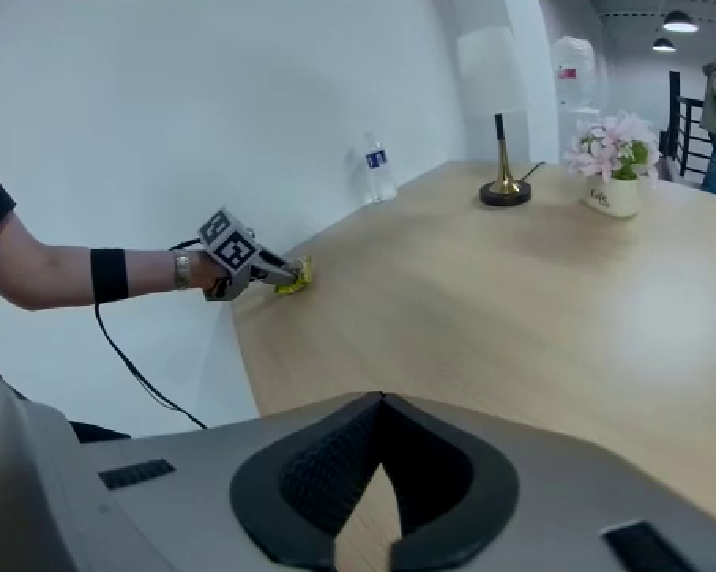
Estimate depth: the surface at (197,274). Give it in mm. No need to be exact.
Answer: 373 millimeters
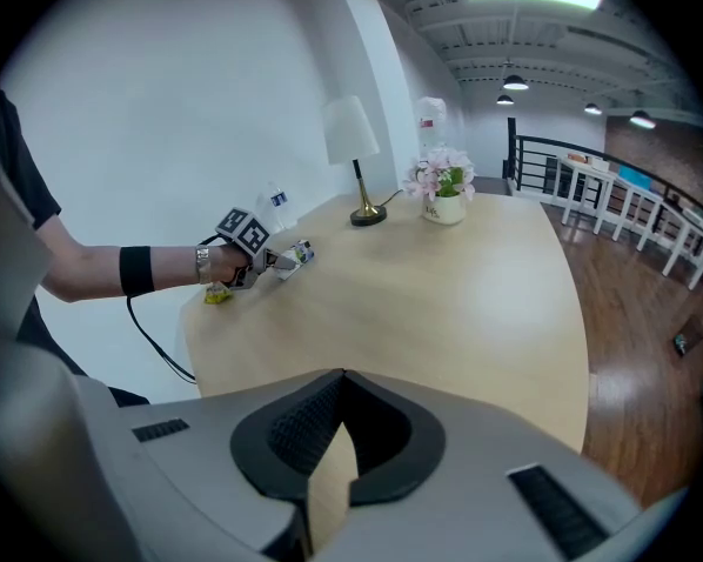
Estimate depth: the surface at (484,310). Give it in mm. No need to be exact.
Answer: 241 millimeters
